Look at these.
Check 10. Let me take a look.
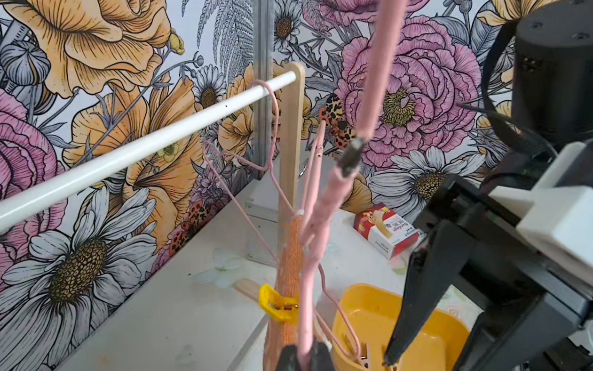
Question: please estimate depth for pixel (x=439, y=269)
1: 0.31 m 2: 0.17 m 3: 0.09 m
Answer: 2

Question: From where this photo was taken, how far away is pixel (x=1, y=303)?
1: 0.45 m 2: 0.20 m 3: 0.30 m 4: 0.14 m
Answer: 1

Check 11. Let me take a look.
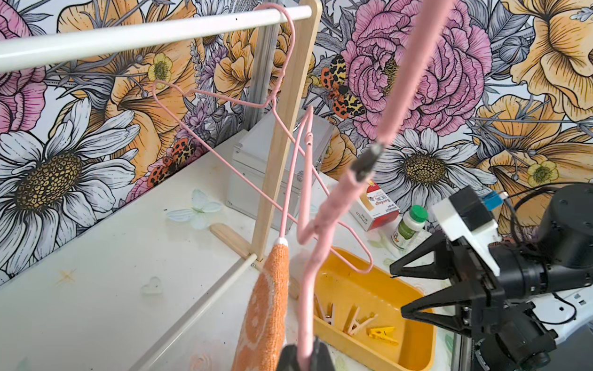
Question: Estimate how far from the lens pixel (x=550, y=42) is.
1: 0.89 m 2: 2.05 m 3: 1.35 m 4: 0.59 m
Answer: 4

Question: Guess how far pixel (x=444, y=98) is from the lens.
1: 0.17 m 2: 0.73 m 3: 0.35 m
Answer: 2

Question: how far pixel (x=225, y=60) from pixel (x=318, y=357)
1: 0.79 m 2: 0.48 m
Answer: 1

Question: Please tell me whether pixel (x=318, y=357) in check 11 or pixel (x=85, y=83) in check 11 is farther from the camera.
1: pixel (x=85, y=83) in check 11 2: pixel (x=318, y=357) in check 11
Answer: 1

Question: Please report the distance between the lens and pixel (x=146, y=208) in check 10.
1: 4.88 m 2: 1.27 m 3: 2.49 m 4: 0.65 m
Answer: 4

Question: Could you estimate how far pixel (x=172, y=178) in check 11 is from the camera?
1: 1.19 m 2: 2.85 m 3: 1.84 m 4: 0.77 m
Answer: 4

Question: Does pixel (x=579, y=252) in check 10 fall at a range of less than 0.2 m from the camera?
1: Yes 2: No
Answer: 1

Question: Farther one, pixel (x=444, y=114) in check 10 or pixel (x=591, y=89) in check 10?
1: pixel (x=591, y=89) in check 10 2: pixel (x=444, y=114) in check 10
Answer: 2

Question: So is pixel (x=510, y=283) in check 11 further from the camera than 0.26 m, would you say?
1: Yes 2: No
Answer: 1

